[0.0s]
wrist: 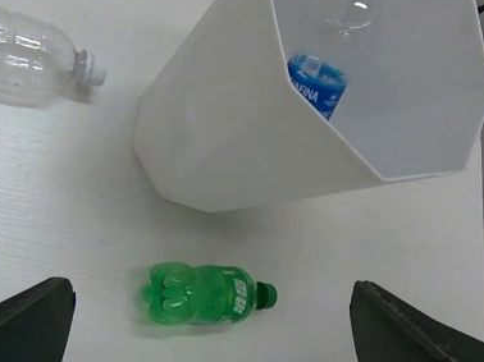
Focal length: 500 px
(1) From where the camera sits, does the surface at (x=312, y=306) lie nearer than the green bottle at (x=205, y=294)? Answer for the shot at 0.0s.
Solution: No
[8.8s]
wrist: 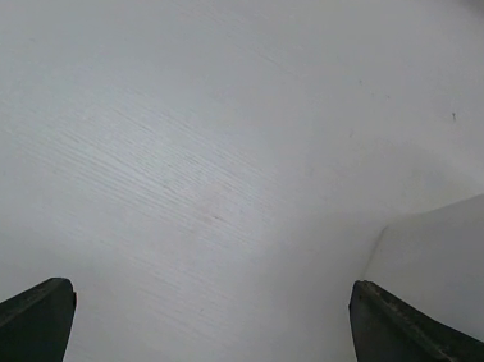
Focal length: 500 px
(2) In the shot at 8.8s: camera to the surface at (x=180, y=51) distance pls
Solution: 0.477 m
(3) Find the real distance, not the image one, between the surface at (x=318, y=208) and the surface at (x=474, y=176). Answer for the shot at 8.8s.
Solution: 0.207 m
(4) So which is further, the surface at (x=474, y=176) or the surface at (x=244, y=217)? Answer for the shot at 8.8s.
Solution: The surface at (x=474, y=176)
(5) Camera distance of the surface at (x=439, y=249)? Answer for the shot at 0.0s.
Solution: 0.789 m
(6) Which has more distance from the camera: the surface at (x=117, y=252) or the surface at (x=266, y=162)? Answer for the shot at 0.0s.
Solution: The surface at (x=117, y=252)
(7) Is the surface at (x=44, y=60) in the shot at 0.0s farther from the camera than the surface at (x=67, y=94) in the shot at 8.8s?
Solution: Yes
